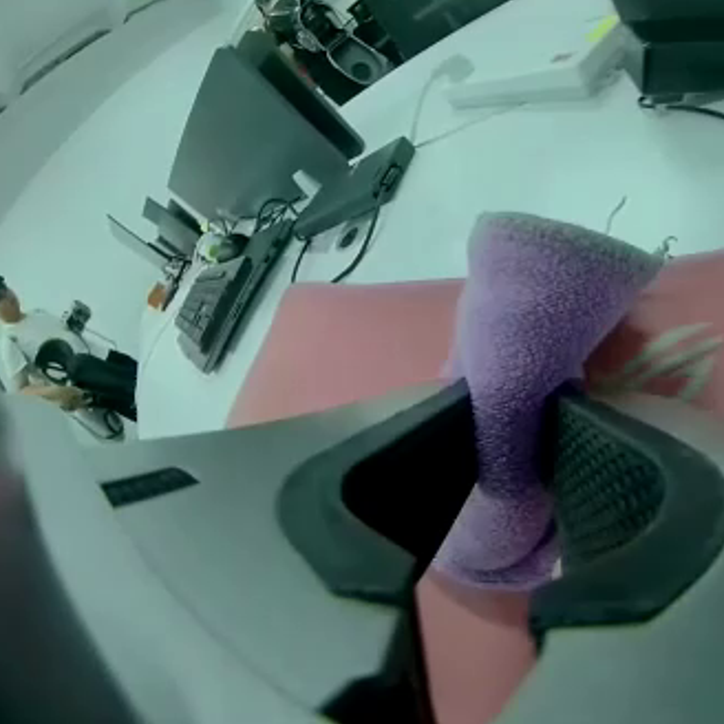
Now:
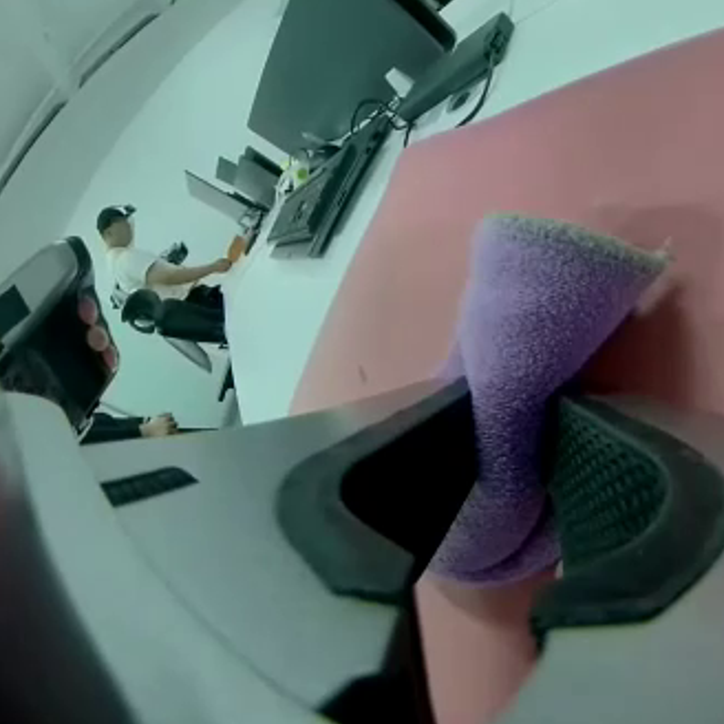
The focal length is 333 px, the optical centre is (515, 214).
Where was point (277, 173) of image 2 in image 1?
[197, 232]
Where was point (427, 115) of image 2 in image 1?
[320, 238]
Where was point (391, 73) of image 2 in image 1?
[298, 175]
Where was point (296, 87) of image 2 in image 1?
[210, 166]
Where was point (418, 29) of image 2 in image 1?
[321, 139]
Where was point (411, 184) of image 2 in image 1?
[289, 335]
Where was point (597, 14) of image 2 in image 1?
[480, 175]
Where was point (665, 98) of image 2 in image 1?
hidden
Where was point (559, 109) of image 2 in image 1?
[412, 314]
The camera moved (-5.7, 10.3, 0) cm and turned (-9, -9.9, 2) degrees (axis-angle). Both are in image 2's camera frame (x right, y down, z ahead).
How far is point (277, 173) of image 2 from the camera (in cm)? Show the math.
Same point in image 1: (197, 232)
Lens distortion: too large to triangulate
Estimated depth ≈ 123.9 cm
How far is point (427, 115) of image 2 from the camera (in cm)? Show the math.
Same point in image 1: (320, 238)
Lens distortion: too large to triangulate
Estimated depth ≈ 42.7 cm
